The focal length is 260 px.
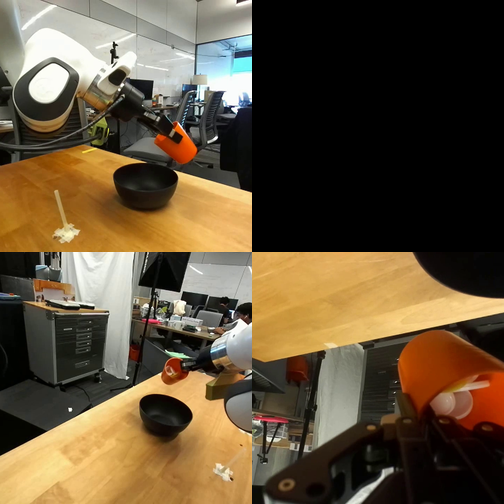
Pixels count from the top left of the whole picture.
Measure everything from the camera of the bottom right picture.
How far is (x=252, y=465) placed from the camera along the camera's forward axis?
4562 mm

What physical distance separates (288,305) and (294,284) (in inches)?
2.39

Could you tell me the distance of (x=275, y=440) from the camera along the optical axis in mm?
2874

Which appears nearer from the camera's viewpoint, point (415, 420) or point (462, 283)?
point (415, 420)

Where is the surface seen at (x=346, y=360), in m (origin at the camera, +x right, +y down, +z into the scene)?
(-0.234, -0.132, 1.915)

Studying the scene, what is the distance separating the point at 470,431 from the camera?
0.13m

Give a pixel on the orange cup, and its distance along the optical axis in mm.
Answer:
(438, 361), 160 mm

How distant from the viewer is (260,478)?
13.908 feet

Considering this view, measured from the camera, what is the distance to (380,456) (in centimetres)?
12.3

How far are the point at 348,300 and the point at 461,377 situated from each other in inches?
10.70

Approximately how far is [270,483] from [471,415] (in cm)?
16.1

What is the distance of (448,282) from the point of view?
0.718ft

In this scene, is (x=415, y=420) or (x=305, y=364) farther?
(x=305, y=364)

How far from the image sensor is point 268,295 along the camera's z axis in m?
0.37

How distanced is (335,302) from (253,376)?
201.8 cm

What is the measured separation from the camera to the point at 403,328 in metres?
0.44

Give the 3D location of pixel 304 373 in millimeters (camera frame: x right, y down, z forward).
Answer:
(-798, -52, 2763)

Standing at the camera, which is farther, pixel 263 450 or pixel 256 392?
pixel 256 392
